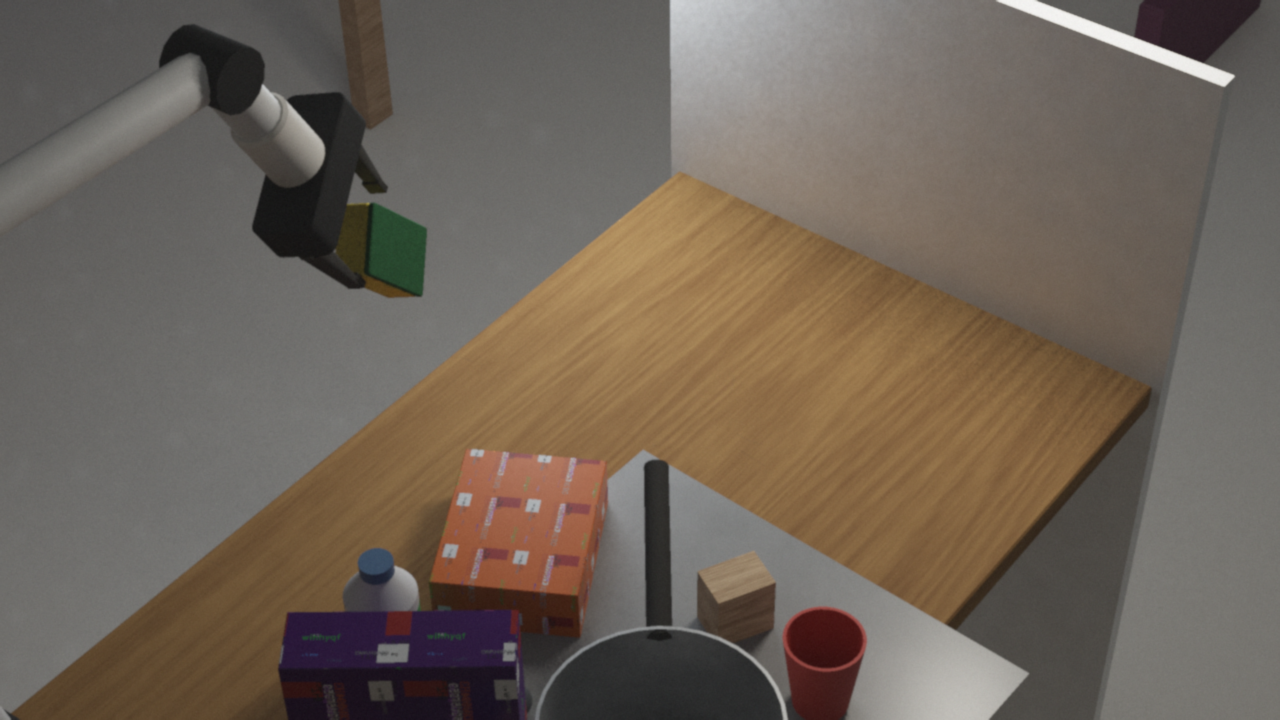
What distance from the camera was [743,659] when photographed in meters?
1.735

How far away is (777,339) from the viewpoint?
2.185 metres

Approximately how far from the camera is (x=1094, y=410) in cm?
210.1

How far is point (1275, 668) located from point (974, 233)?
1106 millimetres

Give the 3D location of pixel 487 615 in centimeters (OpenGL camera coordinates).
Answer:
(-11.7, -19.6, -163.7)

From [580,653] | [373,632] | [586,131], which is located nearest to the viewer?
[373,632]

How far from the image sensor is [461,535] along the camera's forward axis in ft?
6.274

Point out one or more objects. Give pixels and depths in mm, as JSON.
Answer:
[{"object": "block", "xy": [736, 598], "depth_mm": 1850}, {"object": "cup", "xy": [823, 661], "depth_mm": 1842}]

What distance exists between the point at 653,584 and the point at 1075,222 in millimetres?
596

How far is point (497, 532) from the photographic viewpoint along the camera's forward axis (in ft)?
6.281

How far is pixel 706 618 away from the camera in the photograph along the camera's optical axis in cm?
188.8

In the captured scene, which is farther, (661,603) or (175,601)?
(175,601)

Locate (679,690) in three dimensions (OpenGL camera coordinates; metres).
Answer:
(0.033, -0.279, -1.801)

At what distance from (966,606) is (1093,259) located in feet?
1.261

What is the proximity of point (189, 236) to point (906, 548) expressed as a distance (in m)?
2.037

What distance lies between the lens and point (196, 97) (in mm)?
1605

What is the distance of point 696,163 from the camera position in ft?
7.779

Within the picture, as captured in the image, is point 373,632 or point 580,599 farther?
point 580,599
